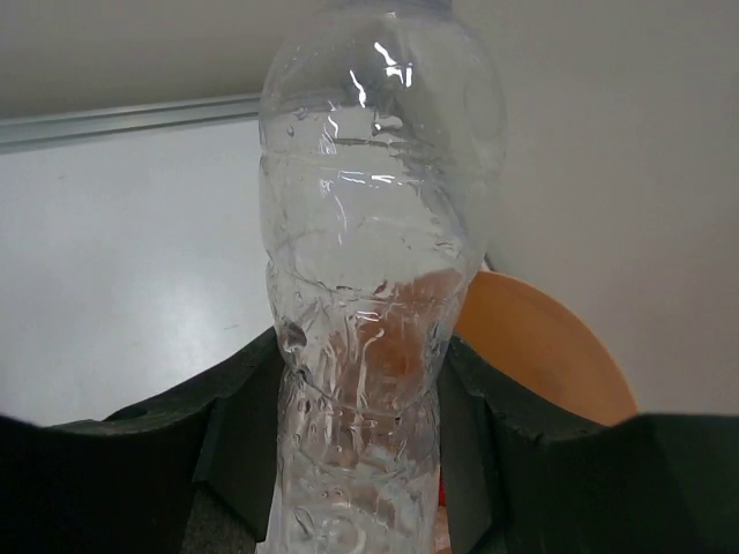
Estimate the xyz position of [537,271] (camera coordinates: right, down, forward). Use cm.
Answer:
(20.6, -0.2, 59.2)

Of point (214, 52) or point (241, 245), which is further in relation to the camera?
point (214, 52)

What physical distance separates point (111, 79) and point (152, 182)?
0.581ft

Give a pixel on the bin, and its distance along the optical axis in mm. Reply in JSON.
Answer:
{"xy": [543, 346], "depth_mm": 390}

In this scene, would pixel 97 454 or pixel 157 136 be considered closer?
pixel 97 454

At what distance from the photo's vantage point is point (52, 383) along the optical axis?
0.45 meters

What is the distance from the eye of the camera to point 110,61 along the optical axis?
60.2 centimetres

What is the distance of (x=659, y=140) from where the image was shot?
0.41m

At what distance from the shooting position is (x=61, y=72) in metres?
0.59

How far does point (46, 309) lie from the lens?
48.1cm

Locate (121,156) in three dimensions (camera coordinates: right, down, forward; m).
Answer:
(-0.339, -0.154, 0.590)

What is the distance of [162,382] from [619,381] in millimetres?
437

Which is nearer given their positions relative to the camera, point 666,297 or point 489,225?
point 666,297

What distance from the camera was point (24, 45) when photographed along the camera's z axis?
54.4 cm

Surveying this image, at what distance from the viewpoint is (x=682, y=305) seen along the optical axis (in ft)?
1.41

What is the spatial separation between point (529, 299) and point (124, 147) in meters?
0.55

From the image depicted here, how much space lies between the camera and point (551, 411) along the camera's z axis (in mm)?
76

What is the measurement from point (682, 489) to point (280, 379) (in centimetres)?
10.4
